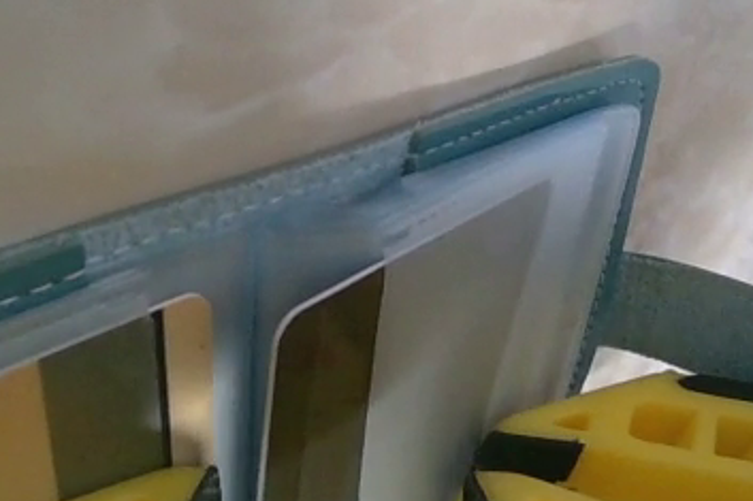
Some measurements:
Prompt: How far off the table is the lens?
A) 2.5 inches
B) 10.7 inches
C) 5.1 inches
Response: A

